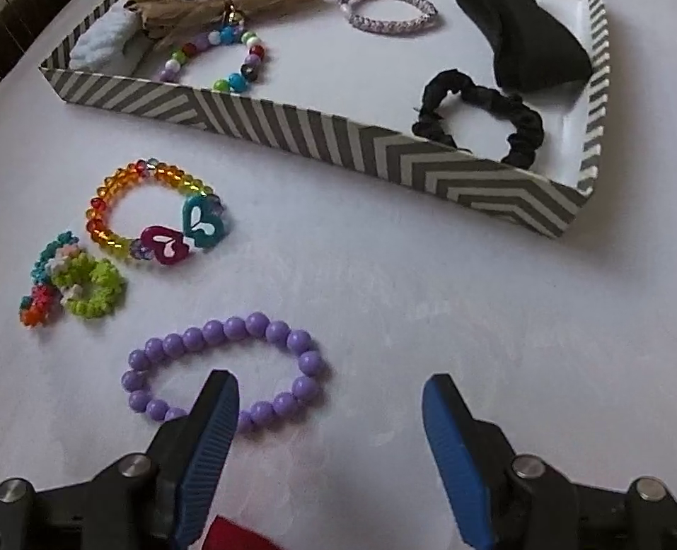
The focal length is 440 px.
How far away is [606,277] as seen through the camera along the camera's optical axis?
16.2cm

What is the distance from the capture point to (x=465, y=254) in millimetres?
173

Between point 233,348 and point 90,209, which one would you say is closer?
point 233,348

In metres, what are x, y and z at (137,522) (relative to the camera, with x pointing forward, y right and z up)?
(0.062, -0.035, -0.044)

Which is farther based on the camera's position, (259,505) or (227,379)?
(259,505)

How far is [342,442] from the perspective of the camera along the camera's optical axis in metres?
0.15

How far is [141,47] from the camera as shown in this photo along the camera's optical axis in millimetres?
235

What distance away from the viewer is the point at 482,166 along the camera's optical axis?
150 millimetres

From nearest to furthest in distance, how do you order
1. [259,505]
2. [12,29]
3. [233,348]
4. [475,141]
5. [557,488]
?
[557,488] → [259,505] → [233,348] → [475,141] → [12,29]

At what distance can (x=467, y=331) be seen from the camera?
0.16 metres

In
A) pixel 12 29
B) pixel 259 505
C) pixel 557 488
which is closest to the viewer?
pixel 557 488

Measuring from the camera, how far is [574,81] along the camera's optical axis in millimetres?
196

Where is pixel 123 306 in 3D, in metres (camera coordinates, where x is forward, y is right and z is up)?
(0.181, -0.098, -0.015)

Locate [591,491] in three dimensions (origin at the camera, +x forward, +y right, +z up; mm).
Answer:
(72, 53, -46)

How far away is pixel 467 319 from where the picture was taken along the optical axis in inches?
6.40

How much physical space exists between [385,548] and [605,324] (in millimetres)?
123

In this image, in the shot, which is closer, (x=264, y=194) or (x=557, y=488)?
(x=557, y=488)

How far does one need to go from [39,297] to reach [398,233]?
0.570ft

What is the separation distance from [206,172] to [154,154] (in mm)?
39

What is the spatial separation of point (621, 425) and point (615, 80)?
7.81 inches

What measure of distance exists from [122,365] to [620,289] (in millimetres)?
218

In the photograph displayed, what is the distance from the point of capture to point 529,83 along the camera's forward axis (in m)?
0.19

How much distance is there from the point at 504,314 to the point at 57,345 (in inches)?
7.96
